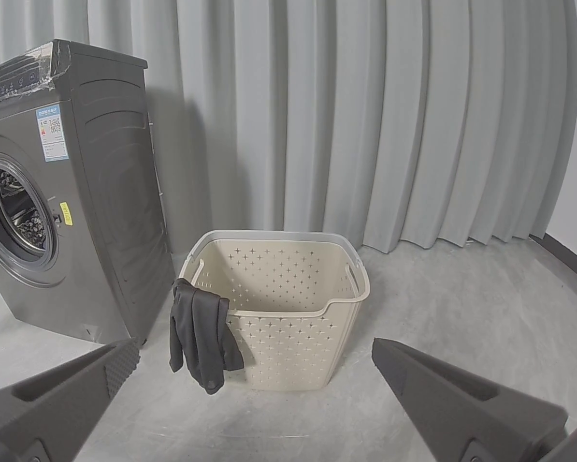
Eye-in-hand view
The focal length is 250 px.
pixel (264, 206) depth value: 107.6 cm.
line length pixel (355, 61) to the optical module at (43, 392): No optical module visible.
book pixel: Book not found.
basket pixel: (283, 302)
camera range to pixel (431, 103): 96.6 cm.
